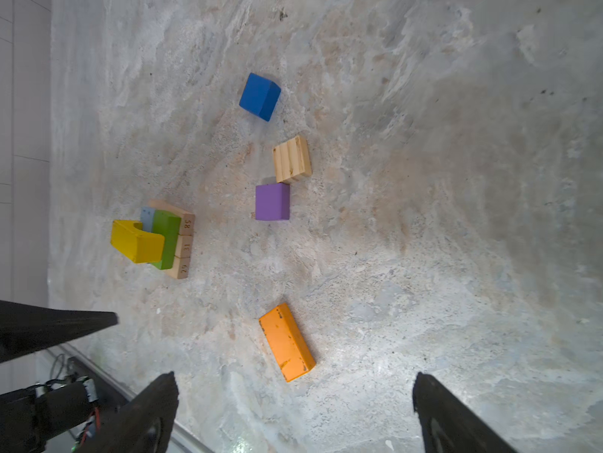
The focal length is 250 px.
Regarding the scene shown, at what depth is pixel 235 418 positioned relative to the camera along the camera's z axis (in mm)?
262

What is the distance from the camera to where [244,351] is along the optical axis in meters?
0.259

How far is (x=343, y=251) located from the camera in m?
0.211

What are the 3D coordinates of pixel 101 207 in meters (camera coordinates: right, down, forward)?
(-0.339, -0.029, 0.421)

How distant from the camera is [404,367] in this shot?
18.3 cm

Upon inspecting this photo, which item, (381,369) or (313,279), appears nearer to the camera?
(381,369)

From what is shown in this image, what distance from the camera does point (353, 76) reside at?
213mm

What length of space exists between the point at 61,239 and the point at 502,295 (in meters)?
0.711

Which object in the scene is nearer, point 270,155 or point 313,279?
point 313,279

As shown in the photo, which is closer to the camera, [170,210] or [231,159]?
[231,159]

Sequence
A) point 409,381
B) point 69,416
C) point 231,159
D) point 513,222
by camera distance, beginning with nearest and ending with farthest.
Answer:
point 513,222 < point 409,381 < point 231,159 < point 69,416

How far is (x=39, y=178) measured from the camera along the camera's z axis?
1.880 feet

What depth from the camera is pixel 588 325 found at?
5.53 inches

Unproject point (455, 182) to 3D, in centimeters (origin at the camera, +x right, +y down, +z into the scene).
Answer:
(10.3, -2.6, 17.4)

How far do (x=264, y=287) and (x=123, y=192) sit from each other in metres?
0.294

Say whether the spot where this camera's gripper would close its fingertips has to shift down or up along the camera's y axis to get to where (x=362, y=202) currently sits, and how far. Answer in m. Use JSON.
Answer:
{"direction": "up", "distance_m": 0.074}

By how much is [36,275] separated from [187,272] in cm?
55.6

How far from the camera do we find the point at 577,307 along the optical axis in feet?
0.470

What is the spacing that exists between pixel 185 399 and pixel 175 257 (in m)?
0.169

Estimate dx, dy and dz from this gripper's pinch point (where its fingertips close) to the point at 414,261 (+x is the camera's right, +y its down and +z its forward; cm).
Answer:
(8.6, -3.3, 9.4)

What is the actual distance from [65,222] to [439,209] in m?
0.656

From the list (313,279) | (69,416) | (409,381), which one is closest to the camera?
(409,381)

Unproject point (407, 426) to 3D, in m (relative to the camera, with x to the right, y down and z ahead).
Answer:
(0.079, 0.138, 0.180)

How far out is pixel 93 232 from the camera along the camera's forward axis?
43.5cm

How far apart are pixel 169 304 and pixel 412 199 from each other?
310 millimetres

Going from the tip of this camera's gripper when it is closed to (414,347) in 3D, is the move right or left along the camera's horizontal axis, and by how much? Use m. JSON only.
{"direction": "right", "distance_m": 0.086}

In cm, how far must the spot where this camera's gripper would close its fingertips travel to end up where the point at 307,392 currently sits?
15.6
